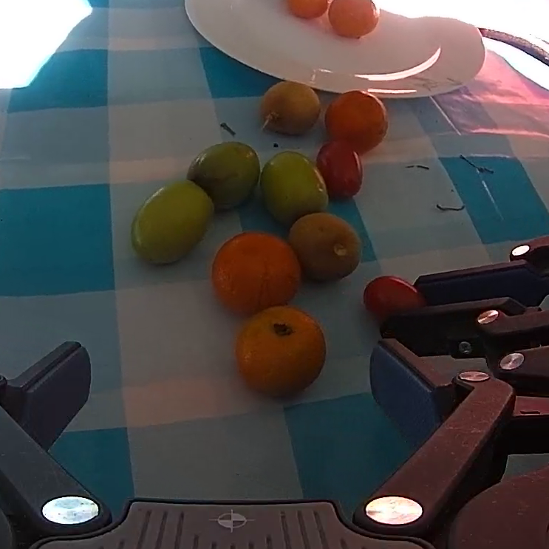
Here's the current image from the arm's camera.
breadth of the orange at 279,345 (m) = 0.031
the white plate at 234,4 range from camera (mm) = 355
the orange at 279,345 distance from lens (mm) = 181
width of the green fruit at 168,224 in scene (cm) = 3.7
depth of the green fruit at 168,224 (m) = 0.214
